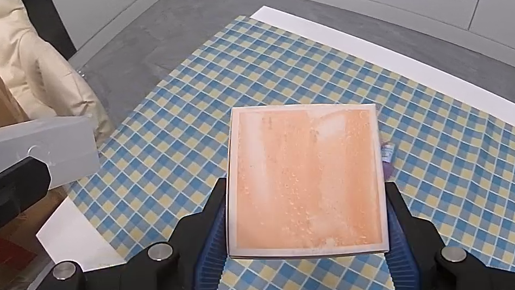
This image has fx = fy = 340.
Hit the cloth at 464,173 from its right side, as seen in the image: would it move toward the picture's middle?

yes

Would the cloth at 464,173 get closer to the centre if the camera's view shifted right?

yes

